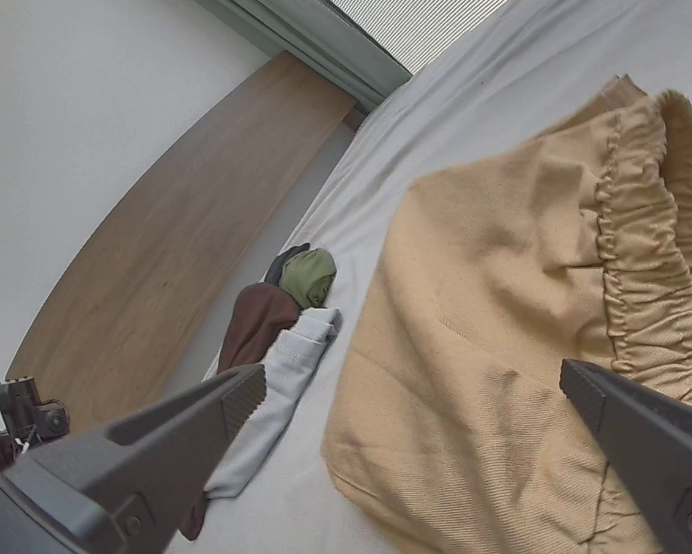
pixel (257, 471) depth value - 0.344 metres
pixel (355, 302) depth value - 0.355 metres
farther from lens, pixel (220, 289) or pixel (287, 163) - pixel (287, 163)
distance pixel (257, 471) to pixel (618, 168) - 0.416 metres
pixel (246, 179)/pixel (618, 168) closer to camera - pixel (618, 168)
